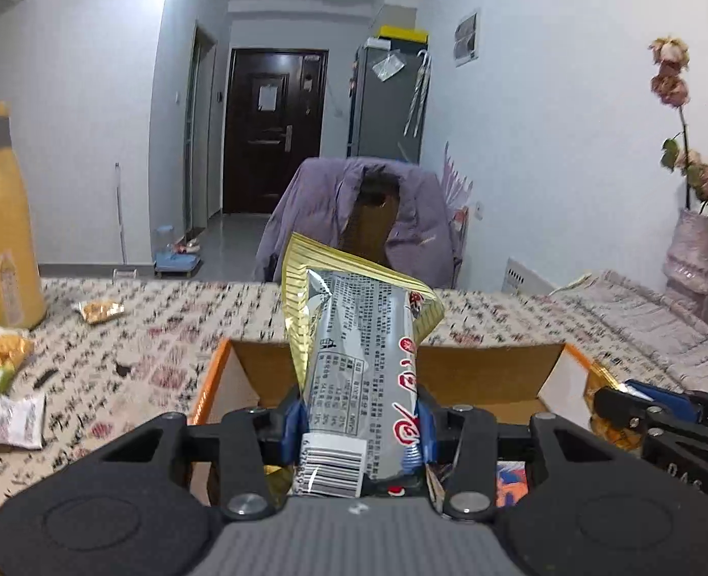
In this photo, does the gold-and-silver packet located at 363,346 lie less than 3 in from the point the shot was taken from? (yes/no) no
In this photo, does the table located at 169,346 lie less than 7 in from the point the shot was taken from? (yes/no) no
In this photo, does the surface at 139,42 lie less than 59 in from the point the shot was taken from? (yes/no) no
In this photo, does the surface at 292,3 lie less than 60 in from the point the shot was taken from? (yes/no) no
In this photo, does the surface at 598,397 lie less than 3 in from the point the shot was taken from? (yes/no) no
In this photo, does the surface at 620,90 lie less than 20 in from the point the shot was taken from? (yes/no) no
